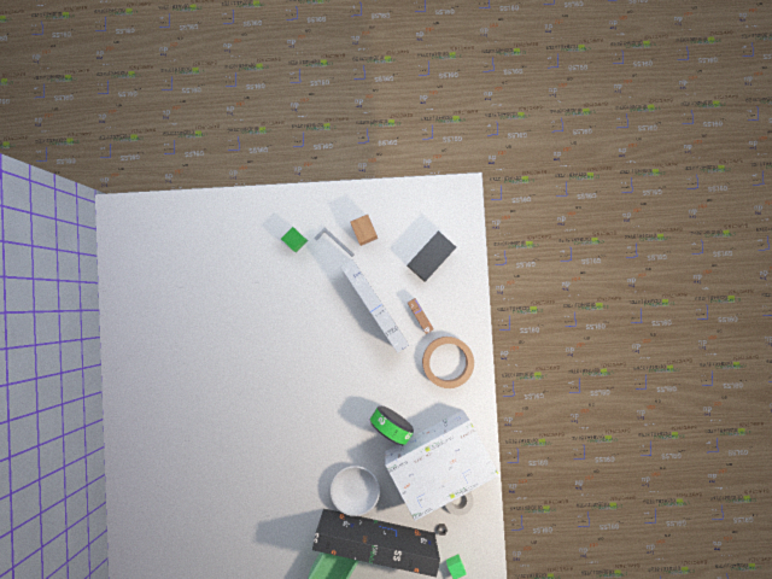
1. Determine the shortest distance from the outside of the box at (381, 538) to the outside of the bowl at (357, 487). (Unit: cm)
about 1 cm
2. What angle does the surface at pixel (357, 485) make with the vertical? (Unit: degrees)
about 90°
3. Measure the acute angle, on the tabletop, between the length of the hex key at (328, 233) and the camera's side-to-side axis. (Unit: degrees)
about 43°
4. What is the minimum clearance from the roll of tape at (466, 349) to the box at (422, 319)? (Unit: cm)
about 2 cm
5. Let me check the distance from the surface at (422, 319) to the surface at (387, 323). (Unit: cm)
about 8 cm
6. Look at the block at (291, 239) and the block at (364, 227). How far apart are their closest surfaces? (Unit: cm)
about 9 cm
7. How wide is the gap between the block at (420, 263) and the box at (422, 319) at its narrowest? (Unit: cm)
about 4 cm
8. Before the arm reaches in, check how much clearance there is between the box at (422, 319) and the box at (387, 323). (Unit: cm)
about 4 cm
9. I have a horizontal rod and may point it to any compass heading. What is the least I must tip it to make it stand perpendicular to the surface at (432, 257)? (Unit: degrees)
about 90°
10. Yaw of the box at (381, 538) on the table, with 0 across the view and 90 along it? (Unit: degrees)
about 12°
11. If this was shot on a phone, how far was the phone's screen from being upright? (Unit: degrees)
about 88°
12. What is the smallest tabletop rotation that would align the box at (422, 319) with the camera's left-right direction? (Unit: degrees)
about 59°
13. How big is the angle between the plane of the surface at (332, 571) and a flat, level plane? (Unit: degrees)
about 0°
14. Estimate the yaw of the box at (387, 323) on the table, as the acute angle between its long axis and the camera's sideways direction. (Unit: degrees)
about 56°
